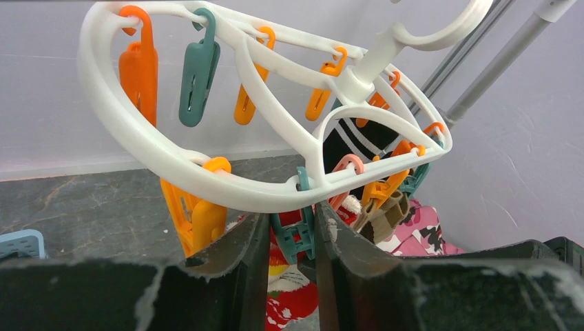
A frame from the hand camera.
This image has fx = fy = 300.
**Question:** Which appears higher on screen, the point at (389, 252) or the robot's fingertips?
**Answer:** the robot's fingertips

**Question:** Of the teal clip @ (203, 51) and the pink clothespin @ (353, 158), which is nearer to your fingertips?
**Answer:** the pink clothespin

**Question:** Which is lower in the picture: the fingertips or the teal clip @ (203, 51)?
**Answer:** the fingertips

